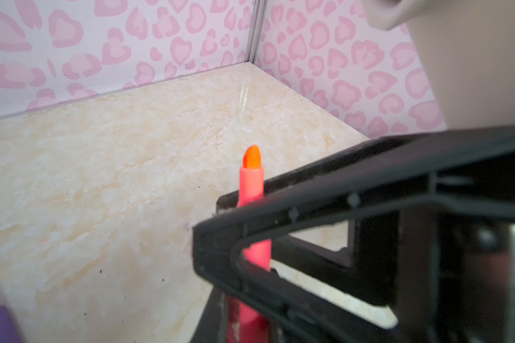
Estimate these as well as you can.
The orange pen sits 3 cm from the gripper's fingertips.
